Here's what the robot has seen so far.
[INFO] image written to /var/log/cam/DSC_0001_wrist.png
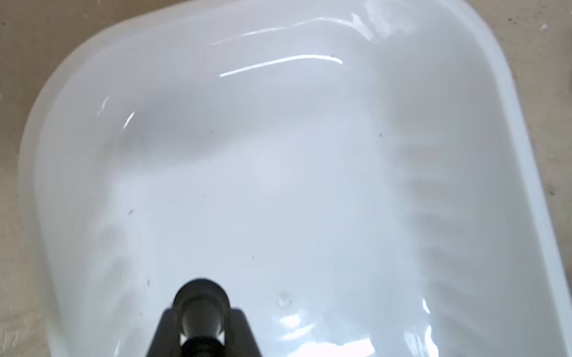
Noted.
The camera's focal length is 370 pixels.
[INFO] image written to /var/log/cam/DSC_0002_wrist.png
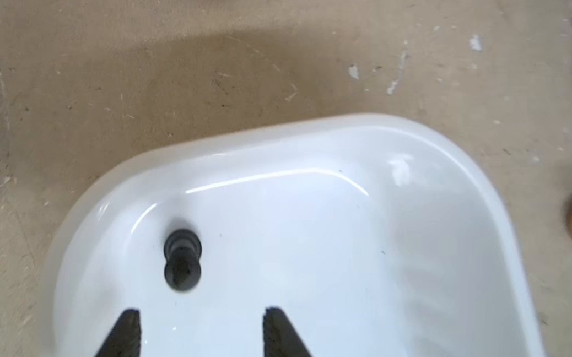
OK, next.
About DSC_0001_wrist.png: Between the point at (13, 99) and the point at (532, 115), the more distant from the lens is the point at (532, 115).
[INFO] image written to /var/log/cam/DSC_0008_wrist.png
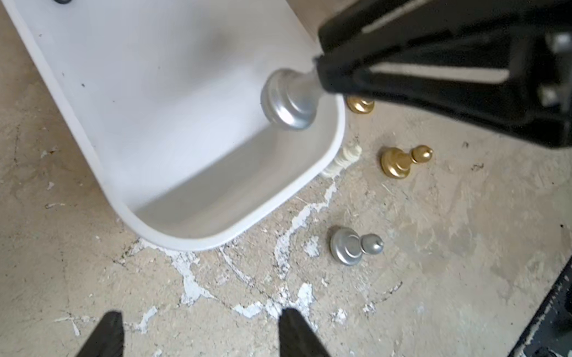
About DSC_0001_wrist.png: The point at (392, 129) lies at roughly 188 mm from the camera.
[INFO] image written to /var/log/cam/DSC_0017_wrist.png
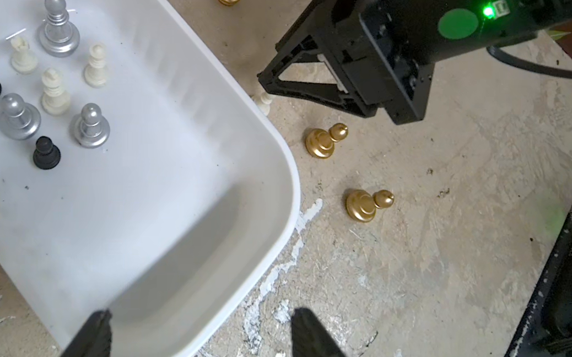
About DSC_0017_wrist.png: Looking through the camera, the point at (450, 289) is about 365 mm away.
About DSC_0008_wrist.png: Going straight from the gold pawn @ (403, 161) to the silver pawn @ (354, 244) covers 85 mm.
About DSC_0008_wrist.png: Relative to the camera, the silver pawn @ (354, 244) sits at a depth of 295 mm.
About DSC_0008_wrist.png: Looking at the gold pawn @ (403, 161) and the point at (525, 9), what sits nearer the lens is the point at (525, 9).
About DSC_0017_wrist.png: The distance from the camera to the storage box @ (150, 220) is 254 mm.
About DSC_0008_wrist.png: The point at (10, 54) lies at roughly 213 mm from the camera.
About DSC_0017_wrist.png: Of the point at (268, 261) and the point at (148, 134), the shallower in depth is the point at (268, 261).
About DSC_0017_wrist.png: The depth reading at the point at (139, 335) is 226 mm.
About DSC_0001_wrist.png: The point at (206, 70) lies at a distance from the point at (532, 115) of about 164 mm.
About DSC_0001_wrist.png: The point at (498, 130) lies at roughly 136 mm from the camera.
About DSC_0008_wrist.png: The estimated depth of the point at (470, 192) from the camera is 384 mm.
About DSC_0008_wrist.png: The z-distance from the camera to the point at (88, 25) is 239 mm.
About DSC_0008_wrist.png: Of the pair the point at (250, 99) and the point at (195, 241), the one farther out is the point at (250, 99).
